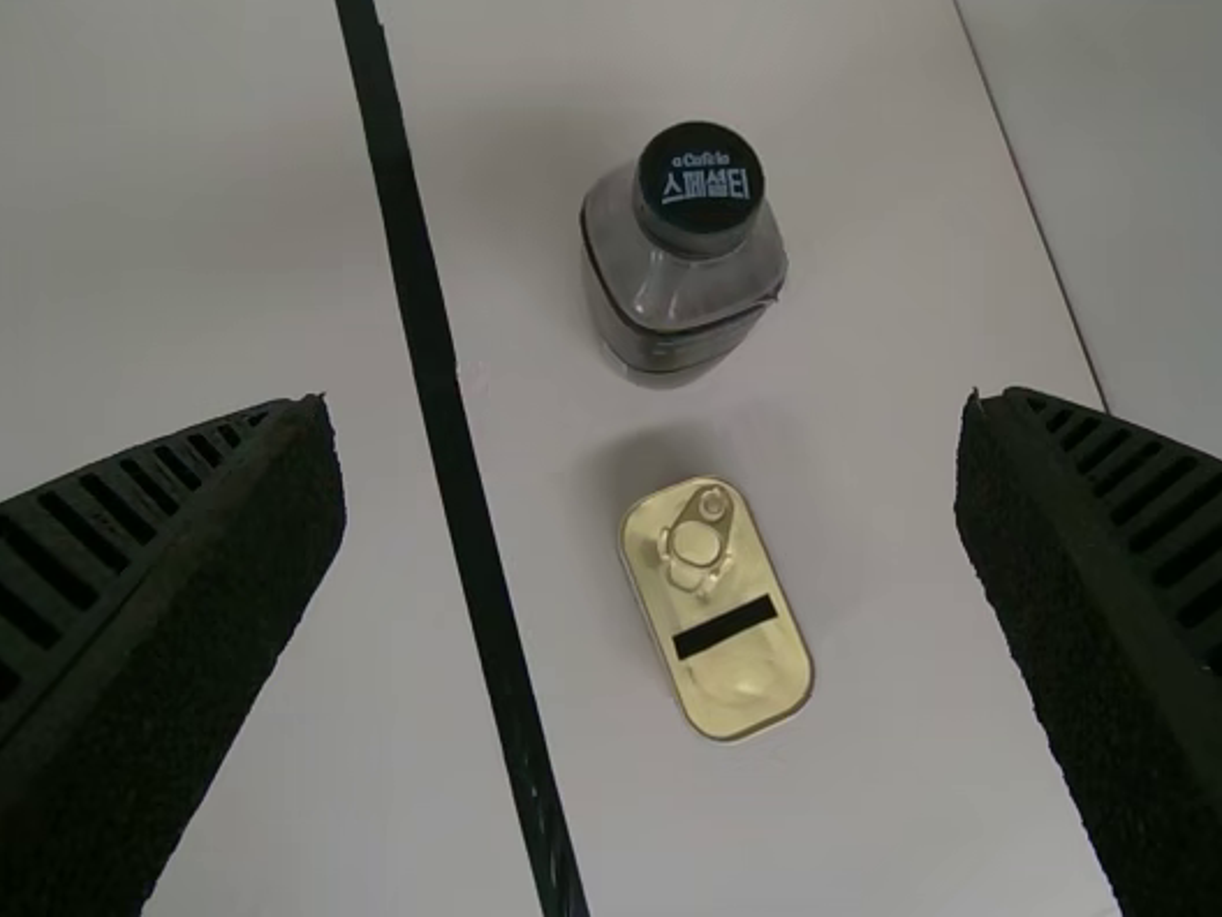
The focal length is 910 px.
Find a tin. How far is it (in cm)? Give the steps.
Location: (718, 605)
Endpoints: (667, 486), (764, 727)
Apparent span = √((764 − 667)² + (727 − 486)²) = 260 px
Real span ≈ 10.0 cm
Distance = focal length × real span / apparent span = 910 × 10.0 / 260 = 35.0 cm
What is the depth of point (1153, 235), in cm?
40.1
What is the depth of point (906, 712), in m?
0.405
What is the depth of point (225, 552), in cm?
8.6
